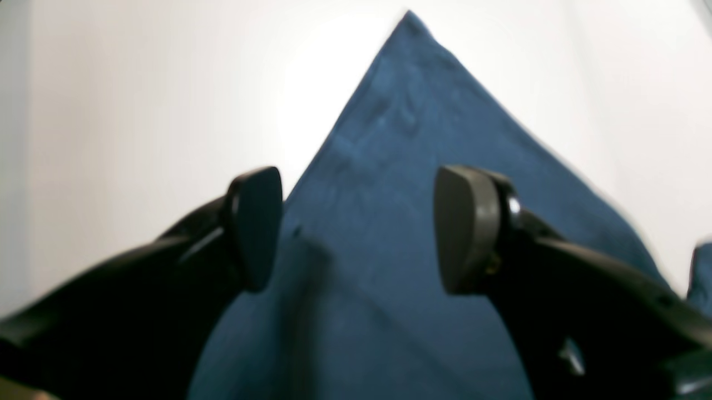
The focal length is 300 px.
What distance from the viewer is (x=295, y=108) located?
223 millimetres

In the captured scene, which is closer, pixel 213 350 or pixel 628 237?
pixel 213 350

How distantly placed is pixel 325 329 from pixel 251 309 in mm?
51

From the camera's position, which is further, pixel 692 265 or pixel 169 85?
pixel 692 265

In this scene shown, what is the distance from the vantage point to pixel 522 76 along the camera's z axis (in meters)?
0.28

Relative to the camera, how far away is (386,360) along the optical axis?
0.723 feet

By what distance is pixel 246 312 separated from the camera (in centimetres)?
20.0

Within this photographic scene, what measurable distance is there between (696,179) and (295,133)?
441 millimetres

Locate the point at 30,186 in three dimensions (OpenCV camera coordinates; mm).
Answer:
(-200, -10, 179)

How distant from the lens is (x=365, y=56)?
239 mm

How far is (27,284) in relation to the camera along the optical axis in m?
0.17

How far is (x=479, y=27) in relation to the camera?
267mm

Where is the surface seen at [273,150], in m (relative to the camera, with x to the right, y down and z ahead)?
(-0.063, -0.038, 0.217)

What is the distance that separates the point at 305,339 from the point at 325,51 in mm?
211

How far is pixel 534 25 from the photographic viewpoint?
0.936 feet

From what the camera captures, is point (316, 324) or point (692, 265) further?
point (692, 265)

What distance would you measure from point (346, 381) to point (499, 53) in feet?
0.99

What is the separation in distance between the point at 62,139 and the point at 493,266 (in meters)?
0.25

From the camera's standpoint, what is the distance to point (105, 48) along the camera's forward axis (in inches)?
7.60

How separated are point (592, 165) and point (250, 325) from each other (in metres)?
0.34

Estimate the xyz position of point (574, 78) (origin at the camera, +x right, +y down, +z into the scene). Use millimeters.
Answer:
(210, -124, 296)
